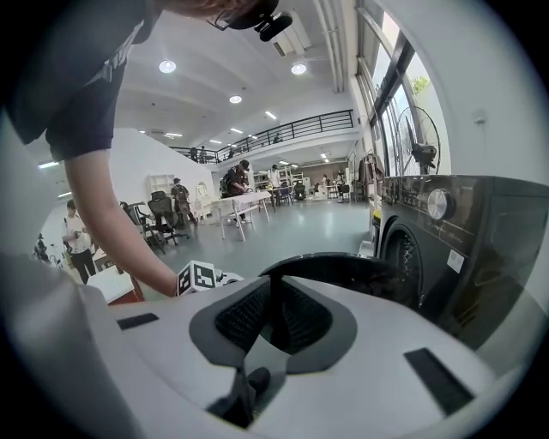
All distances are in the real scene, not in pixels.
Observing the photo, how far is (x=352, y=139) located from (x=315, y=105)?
210.6 centimetres

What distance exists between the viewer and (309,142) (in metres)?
4.872

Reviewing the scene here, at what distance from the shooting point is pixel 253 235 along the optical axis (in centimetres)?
242.7

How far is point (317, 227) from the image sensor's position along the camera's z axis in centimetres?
238.1

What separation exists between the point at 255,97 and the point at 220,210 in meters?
5.327

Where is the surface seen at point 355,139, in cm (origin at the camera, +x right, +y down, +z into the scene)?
(293.6, -283.4, 407.7)

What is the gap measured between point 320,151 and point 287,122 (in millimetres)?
1934

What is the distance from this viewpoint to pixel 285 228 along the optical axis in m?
2.581

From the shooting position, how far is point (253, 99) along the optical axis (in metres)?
4.423

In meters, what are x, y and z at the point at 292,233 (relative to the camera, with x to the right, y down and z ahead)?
(0.269, 0.342, 2.266)

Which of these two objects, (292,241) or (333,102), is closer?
(292,241)

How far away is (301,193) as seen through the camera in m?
5.567

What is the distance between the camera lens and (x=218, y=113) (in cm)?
481.5

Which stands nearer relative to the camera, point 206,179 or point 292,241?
point 292,241

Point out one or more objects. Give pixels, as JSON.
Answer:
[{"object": "door", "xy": [343, 267]}, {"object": "washing machine", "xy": [480, 231]}]

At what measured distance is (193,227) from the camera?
3.659 meters

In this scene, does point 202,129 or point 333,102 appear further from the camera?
point 202,129

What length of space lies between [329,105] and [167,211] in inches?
253.71
